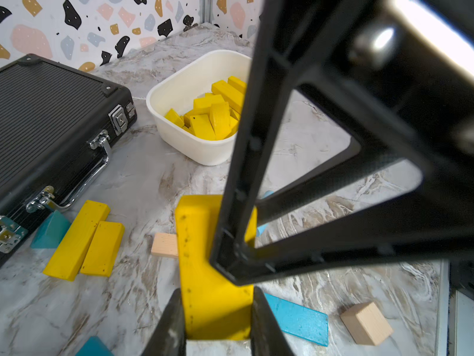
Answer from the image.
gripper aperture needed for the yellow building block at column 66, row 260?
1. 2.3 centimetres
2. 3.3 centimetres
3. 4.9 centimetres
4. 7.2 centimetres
2
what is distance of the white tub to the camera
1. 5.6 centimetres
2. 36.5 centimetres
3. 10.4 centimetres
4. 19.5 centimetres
2
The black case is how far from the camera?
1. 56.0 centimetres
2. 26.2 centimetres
2
